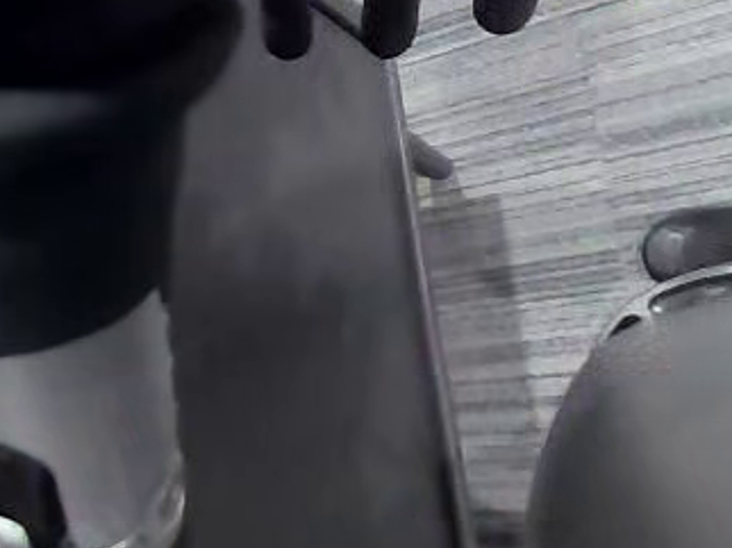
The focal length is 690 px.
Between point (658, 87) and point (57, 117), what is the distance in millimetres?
642

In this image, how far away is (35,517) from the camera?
75 mm

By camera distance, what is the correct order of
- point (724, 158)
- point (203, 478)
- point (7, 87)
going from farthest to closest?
point (724, 158) → point (203, 478) → point (7, 87)

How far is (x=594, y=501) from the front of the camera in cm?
11.2

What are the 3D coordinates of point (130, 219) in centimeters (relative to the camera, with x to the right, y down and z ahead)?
(-2.2, -0.5, 6.1)

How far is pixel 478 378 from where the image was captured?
678 millimetres

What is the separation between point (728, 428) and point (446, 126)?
0.60m

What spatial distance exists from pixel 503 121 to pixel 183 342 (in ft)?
1.72

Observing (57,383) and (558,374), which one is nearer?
(57,383)

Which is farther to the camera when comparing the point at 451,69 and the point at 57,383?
the point at 451,69

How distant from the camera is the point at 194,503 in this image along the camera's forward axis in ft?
0.63

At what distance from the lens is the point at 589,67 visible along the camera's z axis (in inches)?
24.79

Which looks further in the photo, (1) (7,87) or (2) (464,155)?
(2) (464,155)

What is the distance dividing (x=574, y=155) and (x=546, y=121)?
40mm

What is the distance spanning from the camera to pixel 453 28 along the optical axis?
67.8cm

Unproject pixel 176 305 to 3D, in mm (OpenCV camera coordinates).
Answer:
(-56, 9, 197)

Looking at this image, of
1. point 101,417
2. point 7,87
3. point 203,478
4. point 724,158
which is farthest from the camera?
point 724,158

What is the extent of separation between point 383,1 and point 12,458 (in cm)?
12.8

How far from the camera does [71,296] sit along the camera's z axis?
6.0cm

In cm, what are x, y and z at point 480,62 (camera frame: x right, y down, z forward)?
(11.1, -20.7, 66.9)

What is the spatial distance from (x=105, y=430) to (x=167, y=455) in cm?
1.4

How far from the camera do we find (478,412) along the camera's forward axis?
2.226 ft

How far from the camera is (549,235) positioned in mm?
648
